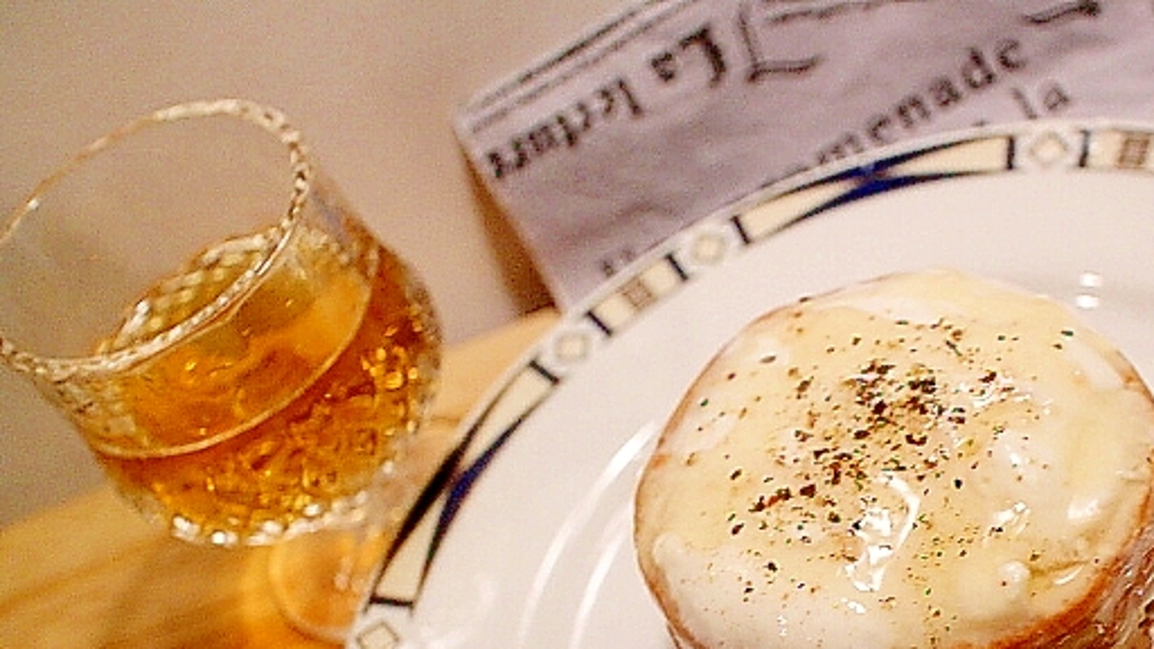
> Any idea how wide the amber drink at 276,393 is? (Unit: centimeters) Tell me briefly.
About 5.8 centimetres across.
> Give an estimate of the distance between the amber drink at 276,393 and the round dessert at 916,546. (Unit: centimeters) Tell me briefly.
About 12.0 centimetres.
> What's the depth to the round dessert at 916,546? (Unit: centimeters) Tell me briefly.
The round dessert at 916,546 sits about 29.8 centimetres away.
